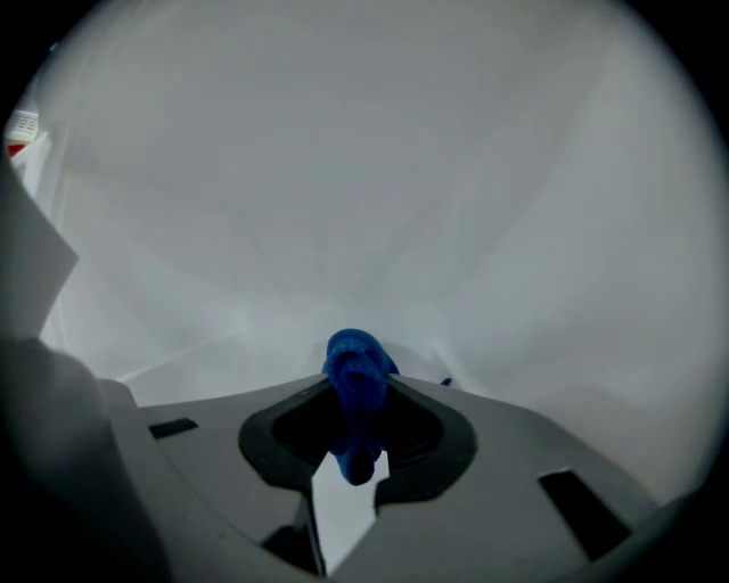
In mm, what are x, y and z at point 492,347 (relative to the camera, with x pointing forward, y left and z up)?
(128, -113, -52)

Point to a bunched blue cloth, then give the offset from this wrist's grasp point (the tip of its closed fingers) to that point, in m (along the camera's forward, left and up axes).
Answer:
[354, 370], offset (-0.017, -0.001, 0.008)

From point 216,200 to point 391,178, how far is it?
0.18 metres

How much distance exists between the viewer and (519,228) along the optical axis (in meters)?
0.11

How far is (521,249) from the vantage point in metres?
0.11

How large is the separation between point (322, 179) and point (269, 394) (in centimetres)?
15.6

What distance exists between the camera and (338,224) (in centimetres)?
13.5

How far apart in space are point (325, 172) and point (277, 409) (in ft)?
0.54

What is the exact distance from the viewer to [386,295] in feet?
0.45

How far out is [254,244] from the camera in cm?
14.5

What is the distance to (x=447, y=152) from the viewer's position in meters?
0.11

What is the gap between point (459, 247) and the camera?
0.12m

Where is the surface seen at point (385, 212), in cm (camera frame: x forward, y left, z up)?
(12.9, -1.6, 6.1)

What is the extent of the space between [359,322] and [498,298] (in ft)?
0.39

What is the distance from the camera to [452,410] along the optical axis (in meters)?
0.06
